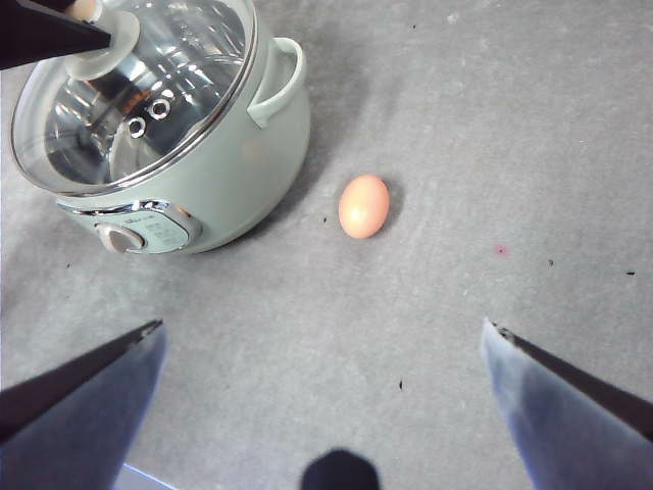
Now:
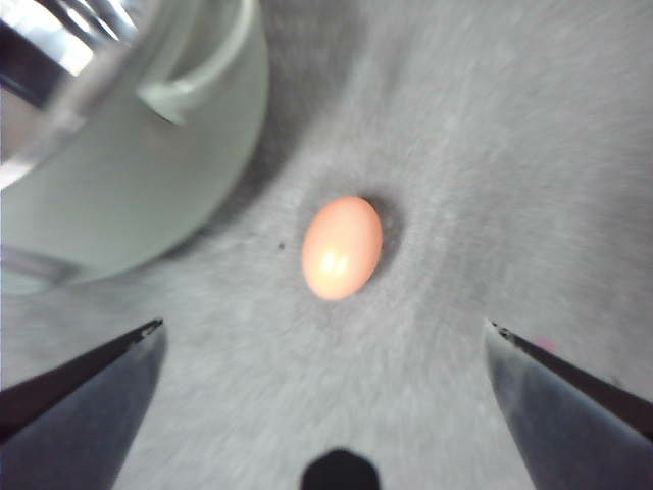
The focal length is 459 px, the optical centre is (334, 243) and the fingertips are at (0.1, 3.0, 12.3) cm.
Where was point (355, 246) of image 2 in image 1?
[371, 202]
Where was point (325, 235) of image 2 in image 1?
[351, 196]
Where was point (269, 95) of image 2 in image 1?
[310, 127]
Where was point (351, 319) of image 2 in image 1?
[375, 254]
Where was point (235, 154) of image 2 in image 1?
[294, 156]
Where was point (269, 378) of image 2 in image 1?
[325, 298]
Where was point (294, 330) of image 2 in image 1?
[338, 268]
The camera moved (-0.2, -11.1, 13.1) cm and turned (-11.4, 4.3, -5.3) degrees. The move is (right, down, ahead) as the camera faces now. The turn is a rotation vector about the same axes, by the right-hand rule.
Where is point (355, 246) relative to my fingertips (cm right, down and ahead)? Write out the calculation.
Match in image 1: (371, 202)
Lens distortion: small
Corrected for the turn = (371, 202) rotated by (11.4, -4.3, 5.3) degrees = (345, 110)
Parallax in y = 110 - 246 = -136 px
Pixels from centre = 110 - 243 = -133 px
Depth = (focal length * move down - pixels from centre * move ahead) / parallax = (459 * (-11.1) - (-133) * 13.1) / (-136) = (-5094.9 - (-1742.3)) / (-136) = -3352.6 / (-136) = 24.7 cm
Right of the camera = (x - centre x) * depth / focal length = (355 - 334) * 24.7 / 459 = 1.1 cm
Down from the camera = (y - centre y) * depth / focal length = (246 - 243) * 24.7 / 459 = 0.2 cm
Offset = (right, down, depth) - fingertips = (1.1, 0.2, 24.7) - (0.1, 3.0, 12.3) = (1.0, -2.8, 12.4) cm
Between the fingers? no
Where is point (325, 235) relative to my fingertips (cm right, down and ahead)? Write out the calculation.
Match in image 1: (351, 196)
Lens distortion: small
Corrected for the turn = (351, 196) rotated by (11.4, -4.3, 5.3) degrees = (325, 101)
Parallax in y = 101 - 235 = -134 px
Pixels from centre = 101 - 243 = -142 px
Depth = (focal length * move down - pixels from centre * move ahead) / parallax = (459 * (-11.1) - (-142) * 13.1) / (-134) = (-5094.9 - (-1860.2)) / (-134) = -3234.7 / (-134) = 24.1 cm
Right of the camera = (x - centre x) * depth / focal length = (325 - 334) * 24.1 / 459 = -0.5 cm
Down from the camera = (y - centre y) * depth / focal length = (235 - 243) * 24.1 / 459 = -0.4 cm
Offset = (right, down, depth) - fingertips = (-0.5, -0.4, 24.1) - (0.1, 3.0, 12.3) = (-0.6, -3.4, 11.8) cm
Between the fingers? no
